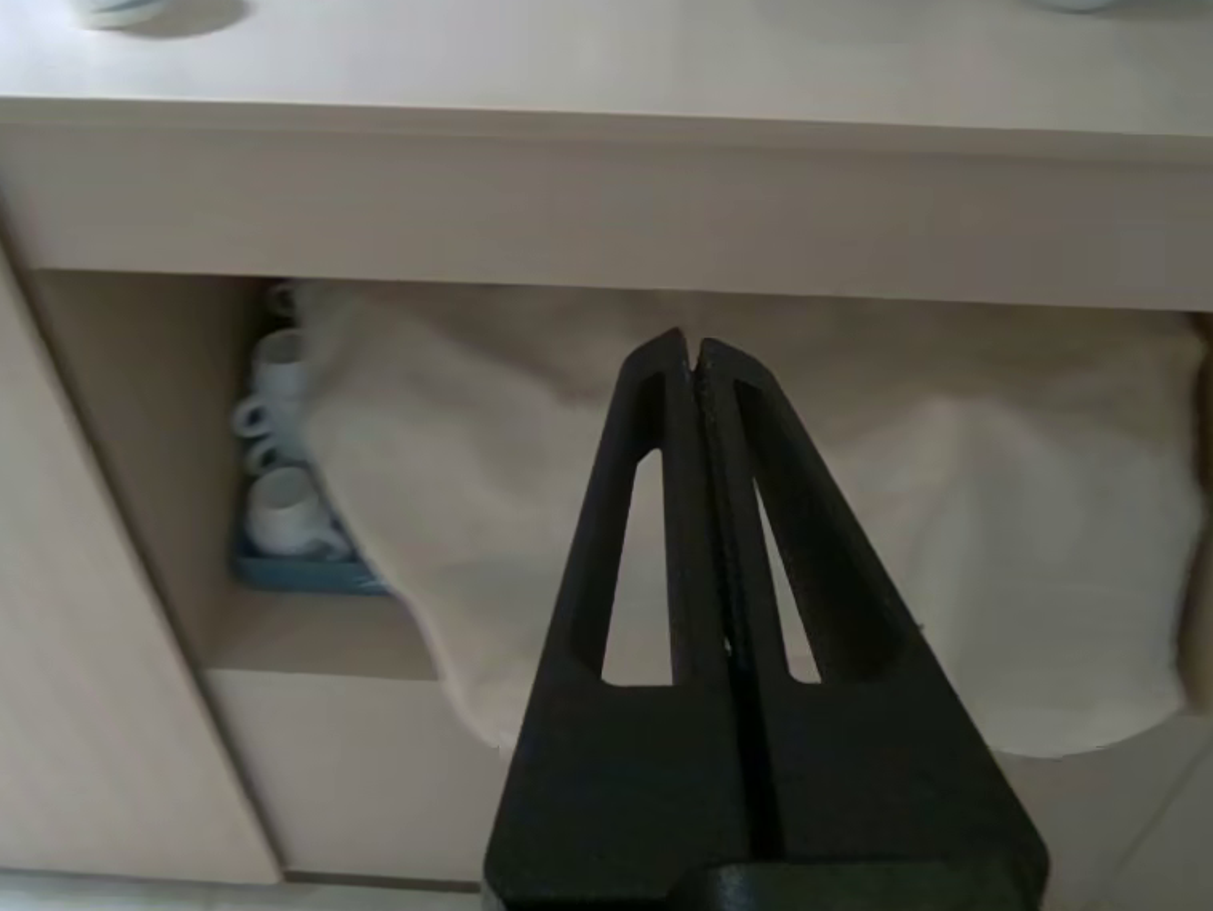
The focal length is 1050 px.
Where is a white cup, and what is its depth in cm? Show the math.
Location: (292, 527)
Edge pixels: (263, 472), (308, 556)
Size in pixels = sqrt((308 - 263)^2 + (556 - 472)^2) = 95 px
Physical size: about 8.0 cm
Distance from the camera = focal length * physical size / size in pixels = 1050 * 8.0 / 95 = 88.4 cm
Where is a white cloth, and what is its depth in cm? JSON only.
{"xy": [996, 415], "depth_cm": 75.5}
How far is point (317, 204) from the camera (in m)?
0.534
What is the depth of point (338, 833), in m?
1.003
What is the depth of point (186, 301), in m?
0.775
